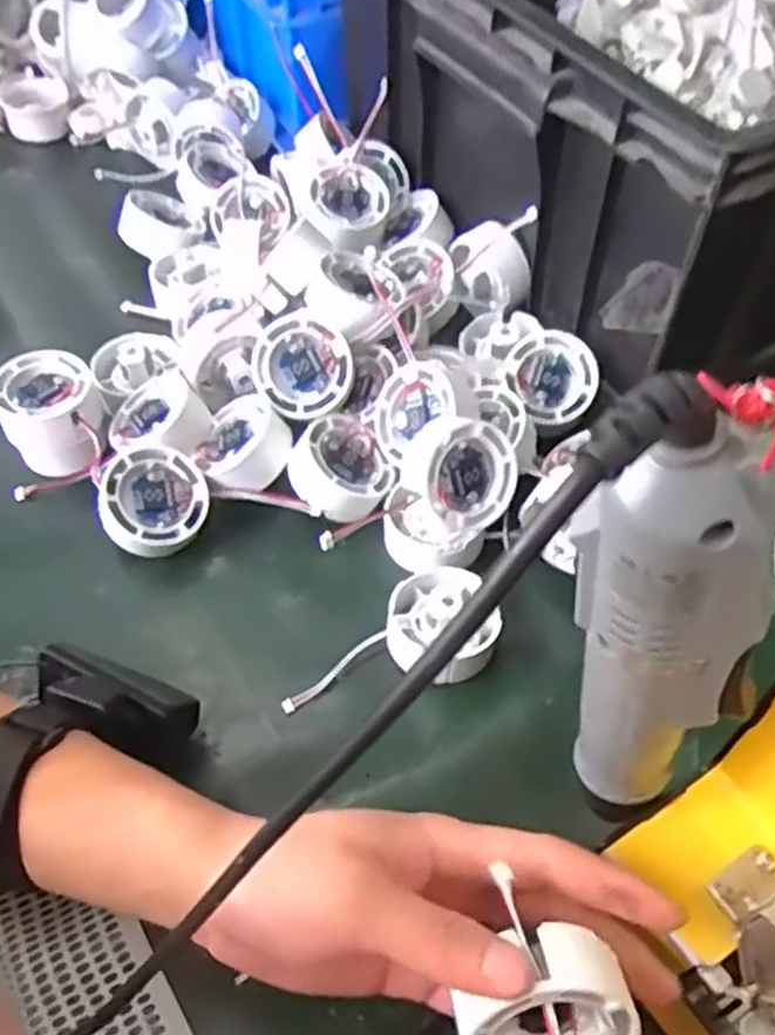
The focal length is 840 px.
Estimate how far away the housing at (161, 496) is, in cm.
45.3
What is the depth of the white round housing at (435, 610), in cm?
41.5
